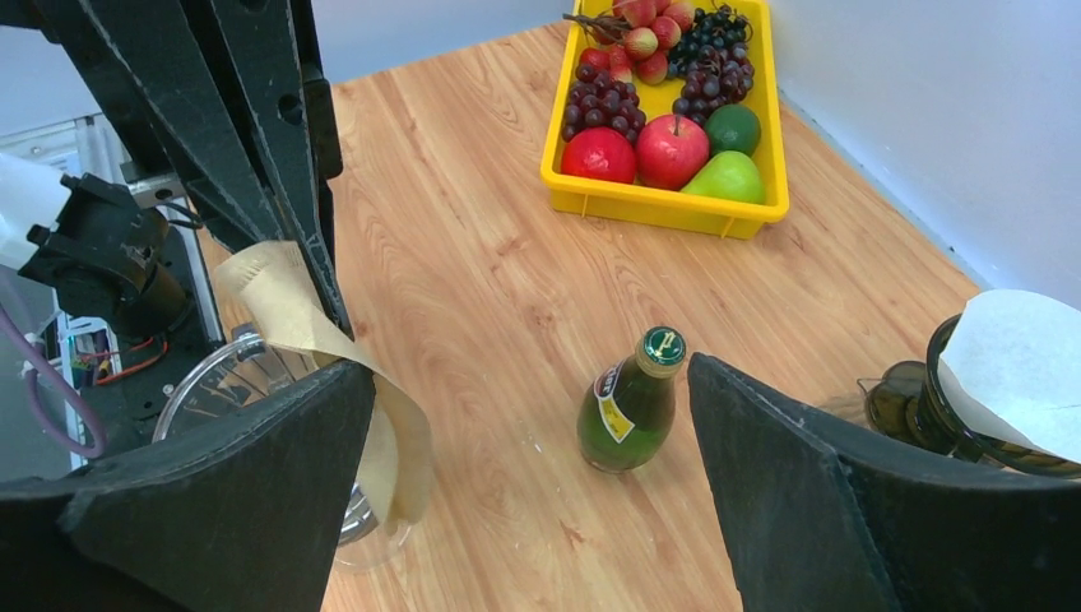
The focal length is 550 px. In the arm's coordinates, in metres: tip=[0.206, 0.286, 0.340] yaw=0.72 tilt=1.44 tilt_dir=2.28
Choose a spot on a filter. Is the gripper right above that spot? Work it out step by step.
Filter: at (319, 344)
Going straight down, the gripper lands at: (503, 550)
Offset right in the image ≈ -0.055 m
Offset up in the image ≈ 0.008 m
Image right, in the arm's axes = (cos(yaw), sin(yaw)) = (cos(0.72), sin(0.72)) = (0.752, 0.659)
Image up, in the arm's axes = (-sin(yaw), cos(yaw)) = (-0.659, 0.752)
Move = offset right × image right + offset up × image up = -0.055 × (0.752, 0.659) + 0.008 × (-0.659, 0.752) = (-0.047, -0.030) m
Target = tip + move = (0.206, 0.286) + (-0.047, -0.030) = (0.159, 0.256) m
Distance to move = √((-0.047)² + (-0.030)²) = 0.056 m
Lined up (within 0.02 m)? 0.056 ≥ 0.02, so no
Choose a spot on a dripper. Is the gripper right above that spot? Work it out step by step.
Dripper: at (223, 383)
Going straight down, the gripper lands at: (503, 550)
Offset right in the image ≈ -0.143 m
Offset up in the image ≈ 0.047 m
Image right, in the arm's axes = (cos(yaw), sin(yaw)) = (cos(0.72), sin(0.72)) = (0.752, 0.659)
Image up, in the arm's axes = (-sin(yaw), cos(yaw)) = (-0.659, 0.752)
Move = offset right × image right + offset up × image up = -0.143 × (0.752, 0.659) + 0.047 × (-0.659, 0.752) = (-0.139, -0.059) m
Target = tip + move = (0.206, 0.286) + (-0.139, -0.059) = (0.067, 0.227) m
Distance to move = √((-0.139)² + (-0.059)²) = 0.151 m
Lined up (within 0.02 m)? 0.151 ≥ 0.02, so no
